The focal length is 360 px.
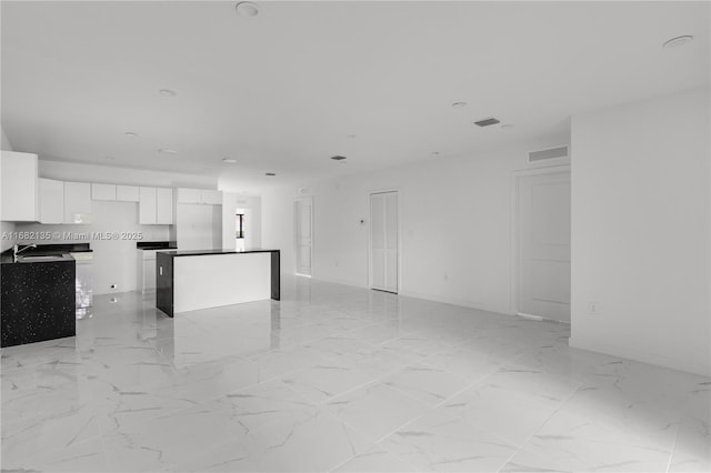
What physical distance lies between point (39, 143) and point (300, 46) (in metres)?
5.12

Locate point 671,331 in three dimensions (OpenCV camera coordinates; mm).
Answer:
(3059, 919, 3461)

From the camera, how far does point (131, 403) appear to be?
265cm

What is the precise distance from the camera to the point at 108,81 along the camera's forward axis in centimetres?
311

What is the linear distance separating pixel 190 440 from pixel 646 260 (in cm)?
431

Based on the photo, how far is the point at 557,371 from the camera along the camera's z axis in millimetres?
3340

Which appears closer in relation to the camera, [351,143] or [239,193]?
[351,143]

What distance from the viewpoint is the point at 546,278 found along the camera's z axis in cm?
523

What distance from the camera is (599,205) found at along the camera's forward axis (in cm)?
389

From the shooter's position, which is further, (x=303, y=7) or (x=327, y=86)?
(x=327, y=86)

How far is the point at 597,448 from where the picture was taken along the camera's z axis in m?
2.15

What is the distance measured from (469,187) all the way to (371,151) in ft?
5.77

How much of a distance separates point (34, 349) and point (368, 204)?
5.82 m

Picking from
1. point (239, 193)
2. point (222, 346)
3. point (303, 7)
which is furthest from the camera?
point (239, 193)

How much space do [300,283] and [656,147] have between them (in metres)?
6.96

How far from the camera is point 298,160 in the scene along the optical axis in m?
6.63

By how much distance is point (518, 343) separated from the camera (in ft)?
13.6

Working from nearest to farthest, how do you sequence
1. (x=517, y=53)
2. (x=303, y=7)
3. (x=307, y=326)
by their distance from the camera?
(x=303, y=7) < (x=517, y=53) < (x=307, y=326)

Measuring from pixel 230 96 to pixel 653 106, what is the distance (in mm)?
4174

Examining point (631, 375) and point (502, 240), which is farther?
point (502, 240)

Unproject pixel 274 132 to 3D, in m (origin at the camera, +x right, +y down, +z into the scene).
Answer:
(-1.07, -1.38, 4.75)

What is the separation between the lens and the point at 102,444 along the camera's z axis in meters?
2.15

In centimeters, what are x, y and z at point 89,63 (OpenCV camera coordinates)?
(-207, -134, 278)
